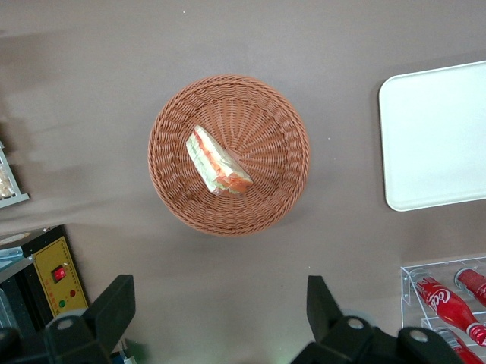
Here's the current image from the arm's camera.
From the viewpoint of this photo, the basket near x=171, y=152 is twenty-two inches away.
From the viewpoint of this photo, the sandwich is nineteen inches away.
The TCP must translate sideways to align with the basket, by five inches left.
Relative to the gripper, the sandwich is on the left.
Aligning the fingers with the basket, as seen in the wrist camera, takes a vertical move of two inches up.
